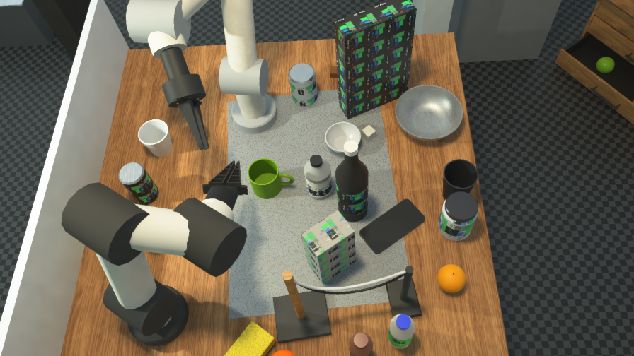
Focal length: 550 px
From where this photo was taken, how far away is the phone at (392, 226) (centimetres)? 137 cm
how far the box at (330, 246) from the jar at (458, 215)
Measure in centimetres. 31 cm
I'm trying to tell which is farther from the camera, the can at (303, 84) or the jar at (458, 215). the can
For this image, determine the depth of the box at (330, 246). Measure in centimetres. 117 cm
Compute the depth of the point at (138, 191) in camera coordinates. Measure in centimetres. 139 cm
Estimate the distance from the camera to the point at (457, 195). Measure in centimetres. 128 cm
